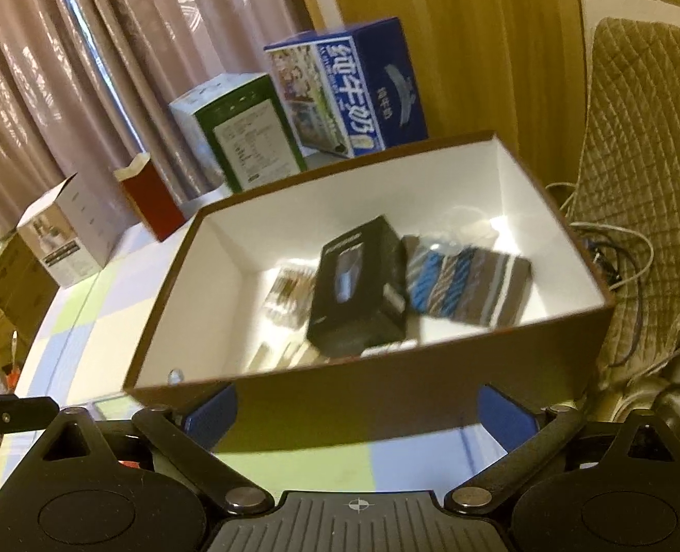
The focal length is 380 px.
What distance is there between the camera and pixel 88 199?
682 mm

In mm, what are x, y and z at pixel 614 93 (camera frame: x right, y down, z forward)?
(501, -350, 523)

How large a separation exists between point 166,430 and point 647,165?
2.484 ft

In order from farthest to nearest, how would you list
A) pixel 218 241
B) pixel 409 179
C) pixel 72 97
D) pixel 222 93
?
pixel 72 97 → pixel 222 93 → pixel 218 241 → pixel 409 179

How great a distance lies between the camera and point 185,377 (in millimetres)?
332

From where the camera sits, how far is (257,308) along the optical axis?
0.453 metres

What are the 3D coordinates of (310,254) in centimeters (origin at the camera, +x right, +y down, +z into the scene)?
(-3.7, -2.7, 47.6)

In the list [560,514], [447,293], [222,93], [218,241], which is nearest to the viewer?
[560,514]

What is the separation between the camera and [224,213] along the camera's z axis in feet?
1.428

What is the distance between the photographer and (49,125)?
123.1cm

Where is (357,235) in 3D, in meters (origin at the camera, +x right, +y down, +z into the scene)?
(0.018, -0.042, 0.394)

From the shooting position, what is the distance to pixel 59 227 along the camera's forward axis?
0.604 meters

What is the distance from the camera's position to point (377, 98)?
1.637 ft

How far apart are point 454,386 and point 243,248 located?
326 millimetres

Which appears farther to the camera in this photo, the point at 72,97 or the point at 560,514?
the point at 72,97

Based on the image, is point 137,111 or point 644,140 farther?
point 137,111

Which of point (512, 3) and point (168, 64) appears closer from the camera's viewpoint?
point (512, 3)

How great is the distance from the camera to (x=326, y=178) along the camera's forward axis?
1.332ft

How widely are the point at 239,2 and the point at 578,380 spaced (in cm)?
154.5

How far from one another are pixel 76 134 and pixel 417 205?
1.606 metres

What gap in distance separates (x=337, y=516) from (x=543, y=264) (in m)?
0.322

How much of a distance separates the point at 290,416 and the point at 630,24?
2.537 ft

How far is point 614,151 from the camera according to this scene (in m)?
0.581
